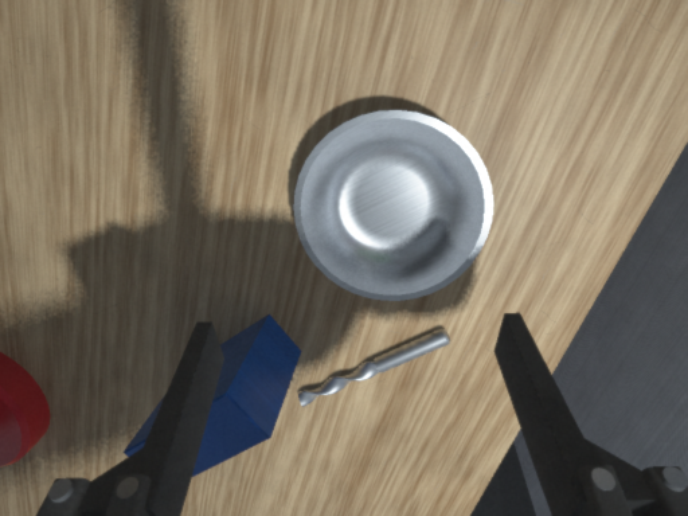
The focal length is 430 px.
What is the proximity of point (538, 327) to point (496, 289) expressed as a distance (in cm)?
3.1

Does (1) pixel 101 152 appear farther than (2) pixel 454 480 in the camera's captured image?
No

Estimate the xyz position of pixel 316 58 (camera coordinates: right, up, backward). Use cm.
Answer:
(-1.2, 8.4, -18.0)

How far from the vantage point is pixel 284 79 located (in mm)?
185

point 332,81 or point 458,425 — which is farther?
point 458,425

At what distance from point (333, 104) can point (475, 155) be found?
65mm

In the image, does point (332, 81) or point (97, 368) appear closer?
point (332, 81)

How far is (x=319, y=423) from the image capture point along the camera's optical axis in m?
0.260

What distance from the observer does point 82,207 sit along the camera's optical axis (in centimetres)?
22.1

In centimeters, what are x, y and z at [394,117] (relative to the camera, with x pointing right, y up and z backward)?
(1.9, 5.4, -16.5)

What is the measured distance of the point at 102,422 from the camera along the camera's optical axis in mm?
282

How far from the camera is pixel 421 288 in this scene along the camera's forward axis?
0.194 metres

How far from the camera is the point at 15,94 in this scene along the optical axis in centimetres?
20.2

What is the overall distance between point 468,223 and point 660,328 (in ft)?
2.005

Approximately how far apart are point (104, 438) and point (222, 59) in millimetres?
256

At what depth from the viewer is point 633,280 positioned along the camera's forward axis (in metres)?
0.713

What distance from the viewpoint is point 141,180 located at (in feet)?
0.694
